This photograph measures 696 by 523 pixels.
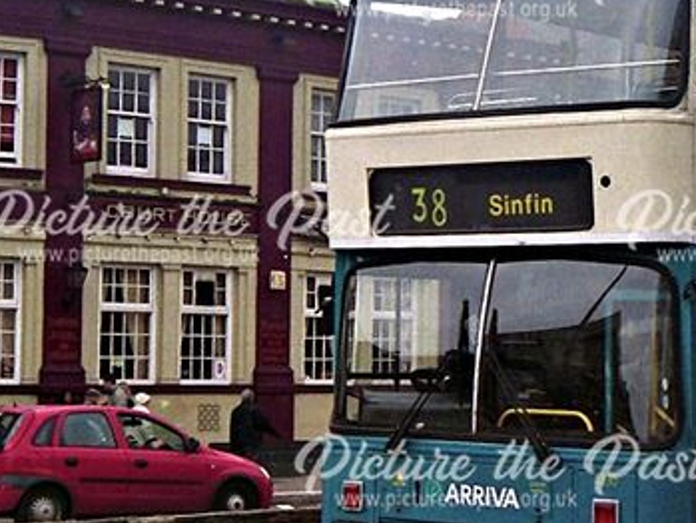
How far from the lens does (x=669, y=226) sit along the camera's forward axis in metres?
10.5

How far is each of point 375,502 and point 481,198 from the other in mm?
1887

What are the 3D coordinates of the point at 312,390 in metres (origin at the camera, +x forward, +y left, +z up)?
(39.43, 0.71, -2.59)

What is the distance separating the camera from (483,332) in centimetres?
1095

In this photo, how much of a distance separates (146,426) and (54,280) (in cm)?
1225

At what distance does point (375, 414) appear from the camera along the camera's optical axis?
11448 mm

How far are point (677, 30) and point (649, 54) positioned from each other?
0.21 meters

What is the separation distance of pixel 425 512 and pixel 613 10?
305cm

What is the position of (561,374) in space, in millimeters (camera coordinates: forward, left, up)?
(10709, -1180, -624)

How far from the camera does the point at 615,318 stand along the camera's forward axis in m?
10.5

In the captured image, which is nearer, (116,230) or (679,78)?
(679,78)

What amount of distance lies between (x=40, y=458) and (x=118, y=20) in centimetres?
1563

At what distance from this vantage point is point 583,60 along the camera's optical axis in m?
10.9

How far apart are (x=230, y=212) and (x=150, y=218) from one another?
6.08 ft

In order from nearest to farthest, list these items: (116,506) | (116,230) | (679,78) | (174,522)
(679,78) → (174,522) → (116,506) → (116,230)

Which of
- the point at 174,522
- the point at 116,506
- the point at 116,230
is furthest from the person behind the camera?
the point at 116,230

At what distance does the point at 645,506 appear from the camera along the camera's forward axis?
34.1 ft

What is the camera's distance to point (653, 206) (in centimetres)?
1047

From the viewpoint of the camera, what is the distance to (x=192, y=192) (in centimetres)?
3798

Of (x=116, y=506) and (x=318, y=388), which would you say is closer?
(x=116, y=506)

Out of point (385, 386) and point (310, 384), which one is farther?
point (310, 384)

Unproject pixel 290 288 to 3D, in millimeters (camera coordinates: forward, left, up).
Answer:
(39522, 1157, -542)

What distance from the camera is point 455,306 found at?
11.1 m
